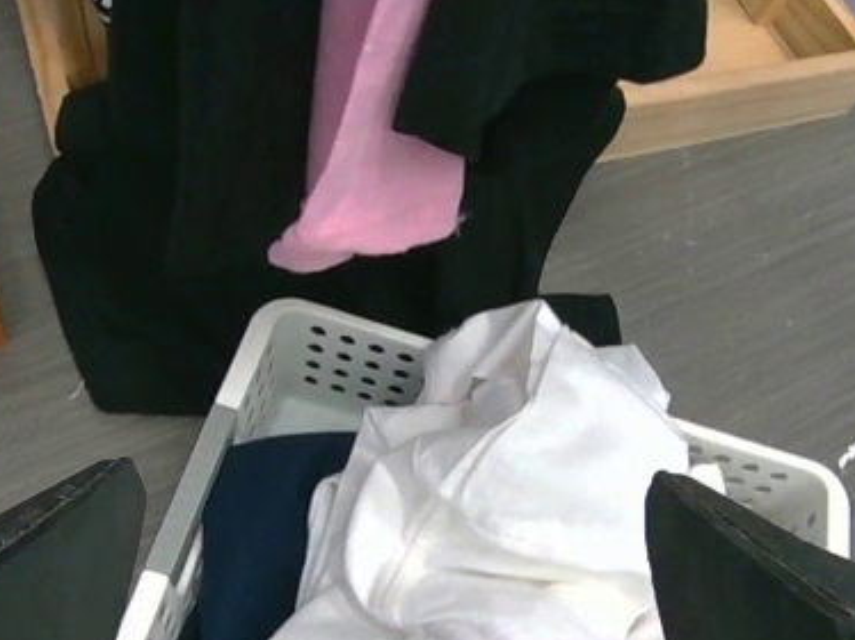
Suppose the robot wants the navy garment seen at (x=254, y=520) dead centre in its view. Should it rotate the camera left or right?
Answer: left
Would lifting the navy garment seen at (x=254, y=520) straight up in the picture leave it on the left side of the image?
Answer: yes
